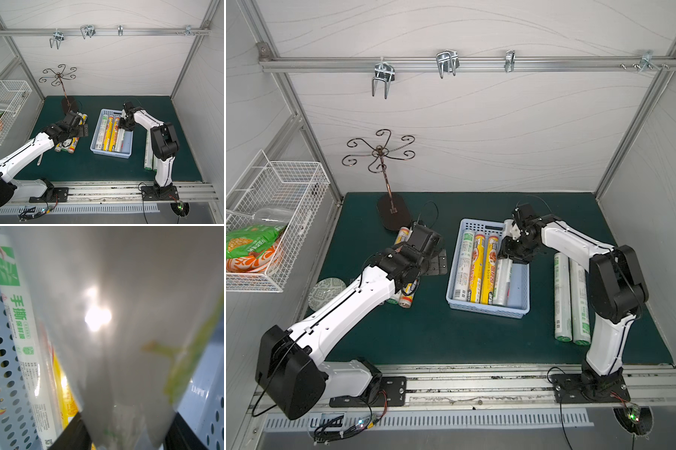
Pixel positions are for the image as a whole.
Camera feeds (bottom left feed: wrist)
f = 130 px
| relative depth the spot at pixel 36,363 wrt the spot at pixel 25,266 (centimetres) | 3 |
| relative depth the spot at pixel 18,260 wrt the spot at pixel 84,441 (centimetres) | 5 |
| relative depth the spot at pixel 4,426 wrt the spot at pixel 24,263 (centimetres) | 6 |
| real distance the spot at pixel 18,260 to the spot at pixel 4,426 (centimetres) | 19 |
